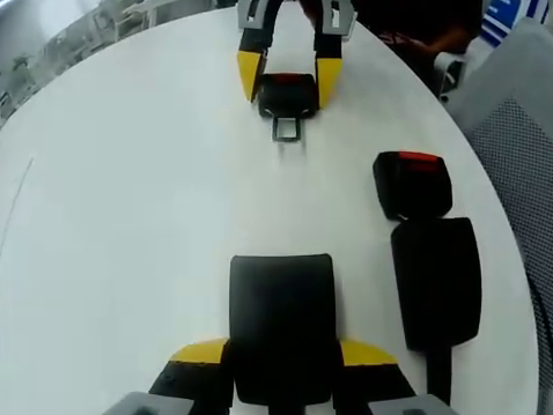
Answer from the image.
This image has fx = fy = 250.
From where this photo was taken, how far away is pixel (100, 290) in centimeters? 12.8
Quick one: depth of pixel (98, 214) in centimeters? 15.8
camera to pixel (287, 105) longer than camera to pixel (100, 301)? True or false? True.
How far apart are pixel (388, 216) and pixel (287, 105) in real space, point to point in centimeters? 11.8
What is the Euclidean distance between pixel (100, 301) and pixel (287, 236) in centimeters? 13.5
